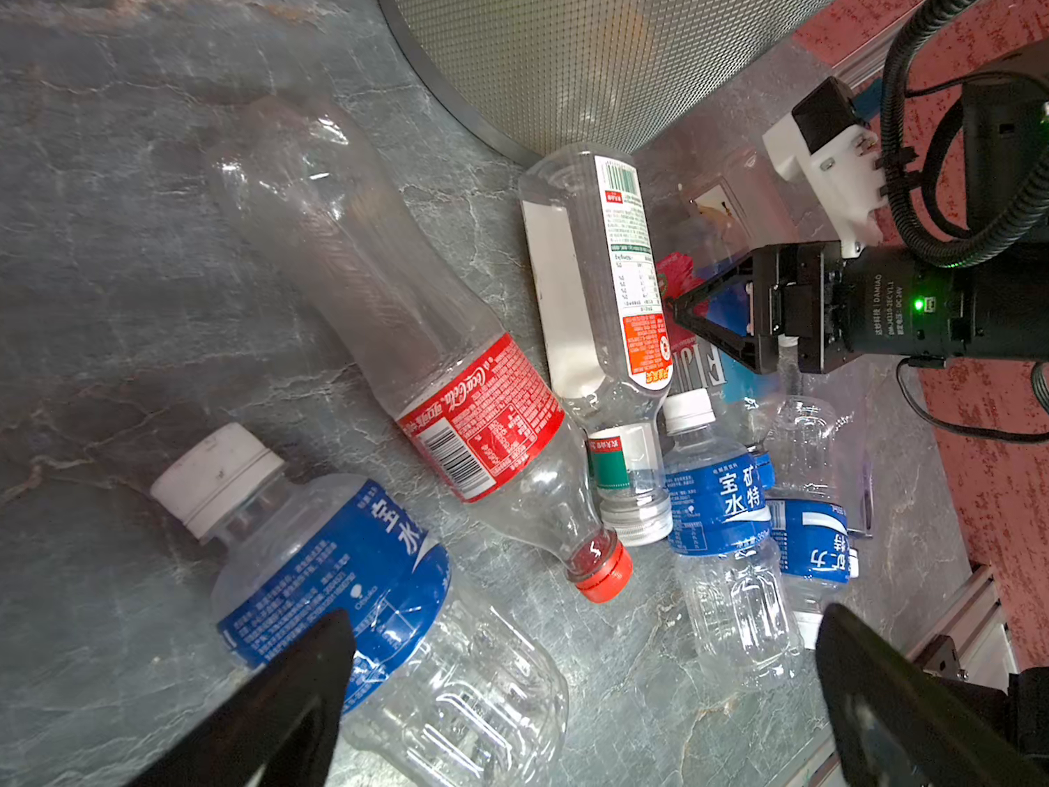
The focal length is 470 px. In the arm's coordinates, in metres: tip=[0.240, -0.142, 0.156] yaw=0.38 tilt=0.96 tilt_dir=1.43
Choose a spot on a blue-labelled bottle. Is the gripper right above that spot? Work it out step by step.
Blue-labelled bottle: at (722, 541)
Spot straight below the gripper: (431, 597)
Error right in the picture: about 0.173 m
Error up in the picture: about 0.014 m
Picture right, in the arm's axes = (cos(yaw), sin(yaw)) = (cos(0.38), sin(0.38)) = (0.929, 0.371)
Picture up, in the arm's axes = (-sin(yaw), cos(yaw)) = (-0.371, 0.929)
Move = error right * picture right + error up * picture up = 0.173 * (0.929, 0.371) + 0.014 * (-0.371, 0.929) = (0.156, 0.077) m
Goal = tip + move = (0.240, -0.142) + (0.156, 0.077) = (0.396, -0.065) m
Distance to move = sqrt(0.156^2 + 0.077^2) = 0.174 m
Lined up (within 0.02 m)? 0.174 >= 0.02, so no
